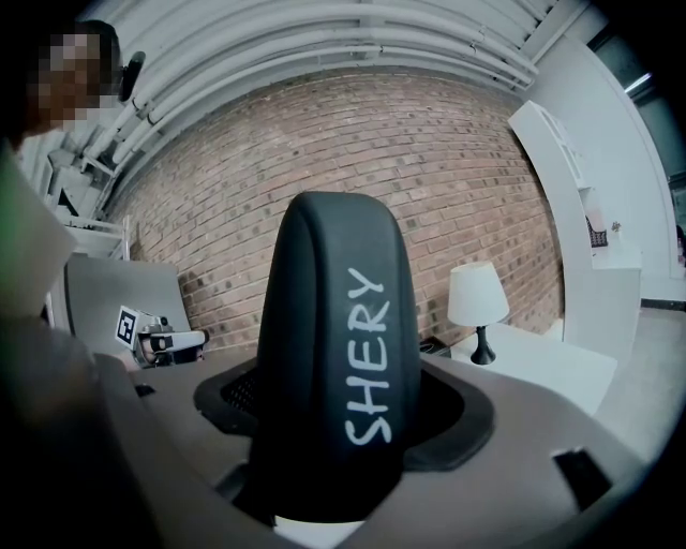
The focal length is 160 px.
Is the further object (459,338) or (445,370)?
(459,338)

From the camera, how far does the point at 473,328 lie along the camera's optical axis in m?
0.642

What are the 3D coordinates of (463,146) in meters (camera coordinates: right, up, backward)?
(0.686, 0.719, -0.654)

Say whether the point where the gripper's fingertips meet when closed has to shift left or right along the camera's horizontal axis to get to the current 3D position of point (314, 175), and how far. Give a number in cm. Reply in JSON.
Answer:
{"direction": "left", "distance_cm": 11.9}

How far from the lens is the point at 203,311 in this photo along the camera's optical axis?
630 millimetres

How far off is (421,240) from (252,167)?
856 mm

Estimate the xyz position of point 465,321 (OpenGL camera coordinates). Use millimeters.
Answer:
(388, -156, -430)

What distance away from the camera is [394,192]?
64.6cm

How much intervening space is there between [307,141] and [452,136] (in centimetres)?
81.3

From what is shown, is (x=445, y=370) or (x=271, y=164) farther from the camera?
(x=271, y=164)

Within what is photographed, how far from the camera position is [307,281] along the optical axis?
64mm

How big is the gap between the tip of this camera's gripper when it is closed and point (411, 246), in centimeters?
63.3

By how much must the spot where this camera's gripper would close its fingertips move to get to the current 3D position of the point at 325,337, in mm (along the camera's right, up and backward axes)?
(1, 30, 51)

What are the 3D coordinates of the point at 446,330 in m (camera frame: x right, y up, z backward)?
(0.470, -0.268, -0.642)

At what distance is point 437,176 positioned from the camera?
25.58 inches

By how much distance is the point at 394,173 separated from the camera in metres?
0.647

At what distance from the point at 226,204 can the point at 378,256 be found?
2.828ft

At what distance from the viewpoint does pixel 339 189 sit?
643 millimetres

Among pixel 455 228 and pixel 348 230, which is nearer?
pixel 348 230

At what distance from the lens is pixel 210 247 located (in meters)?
0.633

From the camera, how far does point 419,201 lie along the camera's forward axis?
64.7cm

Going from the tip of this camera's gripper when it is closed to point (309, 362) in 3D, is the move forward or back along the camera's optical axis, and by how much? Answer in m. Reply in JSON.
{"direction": "back", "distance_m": 0.053}

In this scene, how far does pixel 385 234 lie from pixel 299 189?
0.692 m

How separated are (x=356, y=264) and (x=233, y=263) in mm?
754

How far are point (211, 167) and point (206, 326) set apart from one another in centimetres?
83.2
